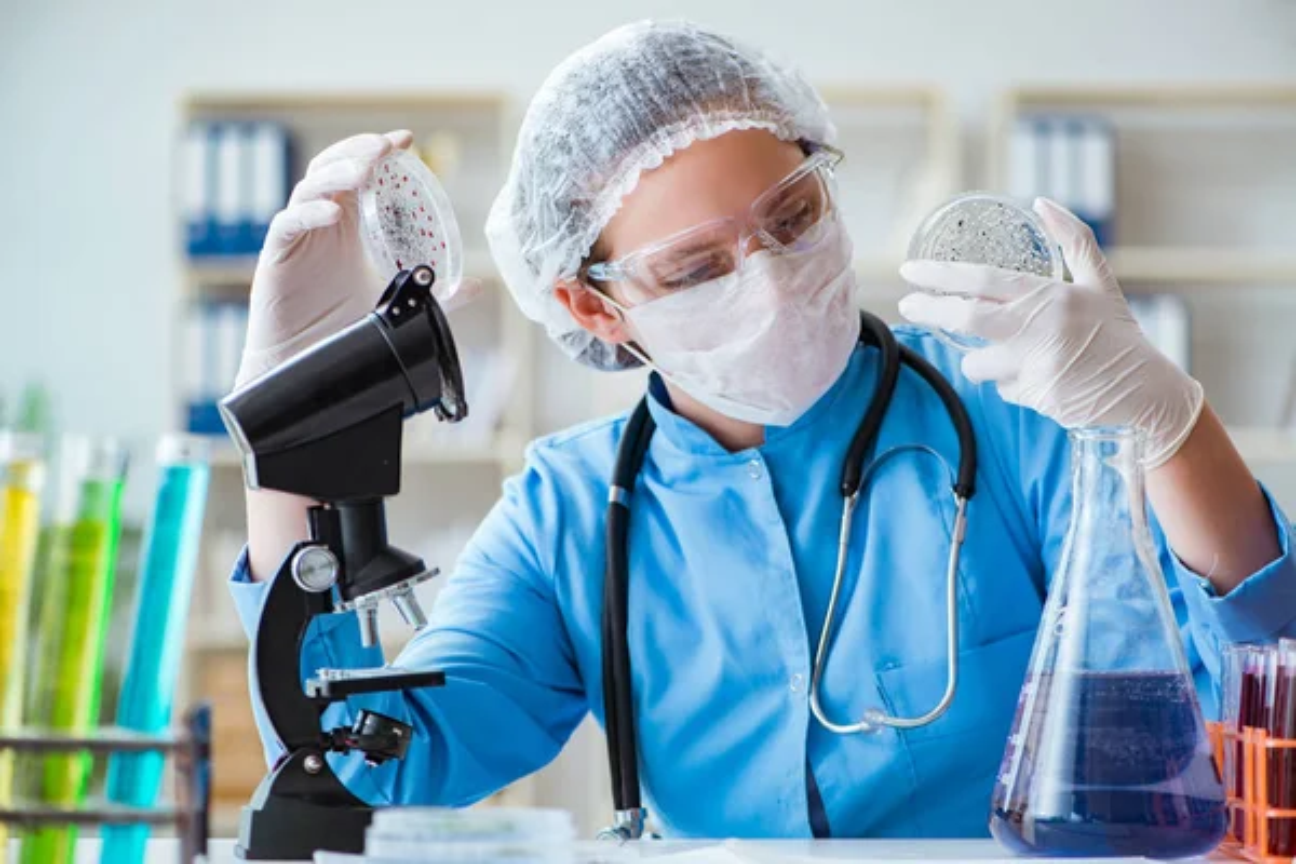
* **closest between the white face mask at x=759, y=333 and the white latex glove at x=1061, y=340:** the white latex glove
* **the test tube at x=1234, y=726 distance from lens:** 4.1 feet
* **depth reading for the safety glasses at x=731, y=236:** 5.1 feet
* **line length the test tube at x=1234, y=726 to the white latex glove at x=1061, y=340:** 0.8 feet
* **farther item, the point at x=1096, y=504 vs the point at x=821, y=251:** the point at x=821, y=251
